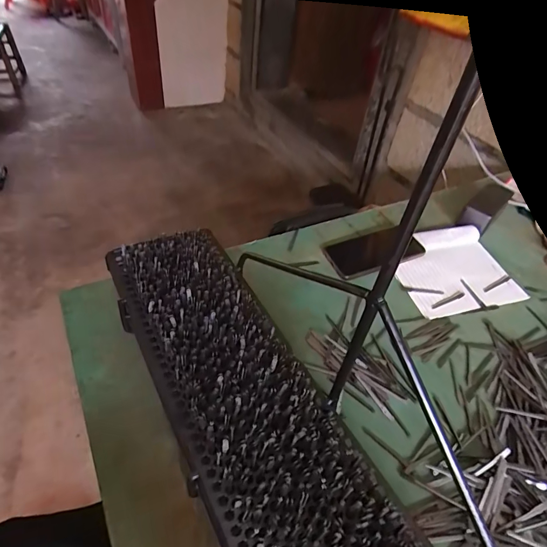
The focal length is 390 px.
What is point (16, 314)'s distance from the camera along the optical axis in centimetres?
125.2

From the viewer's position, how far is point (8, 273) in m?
1.320

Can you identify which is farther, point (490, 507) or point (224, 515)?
point (490, 507)

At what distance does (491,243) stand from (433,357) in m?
0.315

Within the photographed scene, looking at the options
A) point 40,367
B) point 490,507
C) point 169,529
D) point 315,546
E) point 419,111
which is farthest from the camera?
point 419,111

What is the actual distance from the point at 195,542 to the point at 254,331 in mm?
200

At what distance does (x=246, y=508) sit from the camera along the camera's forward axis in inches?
12.21

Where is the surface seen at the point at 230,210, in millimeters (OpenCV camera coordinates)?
(-184, -269, 1660)

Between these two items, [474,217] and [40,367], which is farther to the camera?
[40,367]

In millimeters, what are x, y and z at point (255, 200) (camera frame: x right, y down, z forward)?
(-76, -307, 1640)

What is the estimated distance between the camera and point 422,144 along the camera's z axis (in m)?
1.291

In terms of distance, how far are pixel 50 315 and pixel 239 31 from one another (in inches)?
73.14

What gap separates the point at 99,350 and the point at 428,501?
401mm

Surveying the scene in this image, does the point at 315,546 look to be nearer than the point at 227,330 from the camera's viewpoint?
Yes

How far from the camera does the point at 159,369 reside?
0.401m

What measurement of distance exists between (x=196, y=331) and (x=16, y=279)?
1192 millimetres

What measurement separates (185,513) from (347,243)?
0.454 meters

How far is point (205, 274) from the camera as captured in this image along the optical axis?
18.66 inches

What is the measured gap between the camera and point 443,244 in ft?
2.267

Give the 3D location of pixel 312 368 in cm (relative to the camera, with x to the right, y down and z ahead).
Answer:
(5.1, 12.3, 50.1)

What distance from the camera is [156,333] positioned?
0.420 meters

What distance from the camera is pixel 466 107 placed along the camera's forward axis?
0.188 meters

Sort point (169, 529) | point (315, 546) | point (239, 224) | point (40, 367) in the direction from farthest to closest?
point (239, 224)
point (40, 367)
point (169, 529)
point (315, 546)
